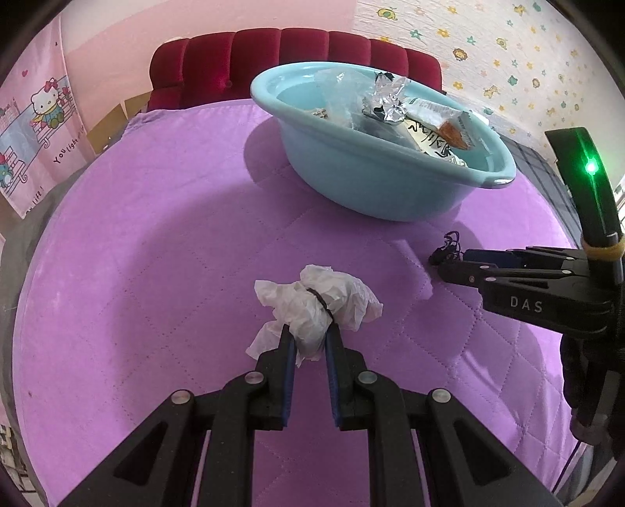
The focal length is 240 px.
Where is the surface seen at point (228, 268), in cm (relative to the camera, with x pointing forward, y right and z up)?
(17.3, -5.9, 0.1)

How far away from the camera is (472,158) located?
0.644 feet

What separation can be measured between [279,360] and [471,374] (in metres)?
0.159

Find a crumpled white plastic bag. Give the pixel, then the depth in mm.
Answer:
(316, 304), 114 mm

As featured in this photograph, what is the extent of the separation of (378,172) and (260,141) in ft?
0.606

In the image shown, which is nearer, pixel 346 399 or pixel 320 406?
pixel 346 399

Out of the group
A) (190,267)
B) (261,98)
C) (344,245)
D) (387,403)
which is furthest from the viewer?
(344,245)

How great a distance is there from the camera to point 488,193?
26.3 cm

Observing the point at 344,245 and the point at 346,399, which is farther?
the point at 344,245

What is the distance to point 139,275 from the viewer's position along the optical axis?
0.524 ft

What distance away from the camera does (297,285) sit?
0.398 ft

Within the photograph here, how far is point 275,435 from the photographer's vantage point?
0.121 metres

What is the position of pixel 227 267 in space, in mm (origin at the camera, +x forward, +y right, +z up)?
(173, -60, 1)

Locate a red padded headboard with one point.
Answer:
(303, 46)

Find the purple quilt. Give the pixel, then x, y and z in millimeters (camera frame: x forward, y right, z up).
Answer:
(156, 242), at (176, -130, 24)

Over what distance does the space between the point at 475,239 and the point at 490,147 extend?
107mm

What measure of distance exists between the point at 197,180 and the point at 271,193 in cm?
8.2

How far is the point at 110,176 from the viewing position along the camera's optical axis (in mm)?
210

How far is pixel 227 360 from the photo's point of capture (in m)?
0.140

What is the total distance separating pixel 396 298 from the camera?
0.174m
